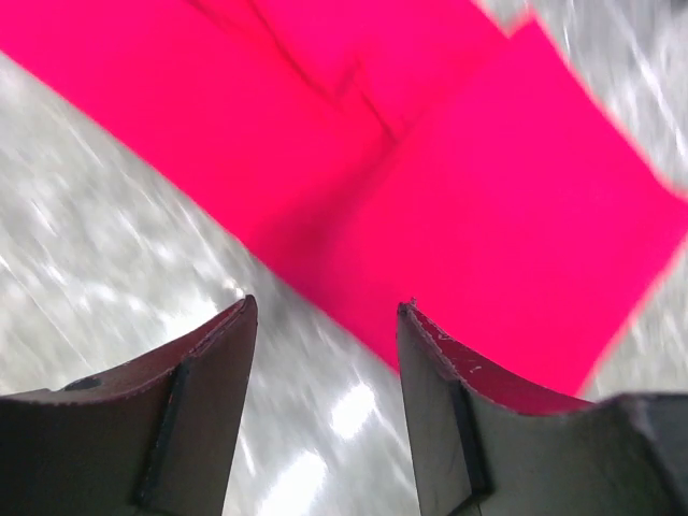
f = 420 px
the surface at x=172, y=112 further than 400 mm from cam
No.
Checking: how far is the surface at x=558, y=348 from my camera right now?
About 267 mm.
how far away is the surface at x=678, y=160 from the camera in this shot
About 305 mm.
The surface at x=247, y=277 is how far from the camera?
About 242 mm.
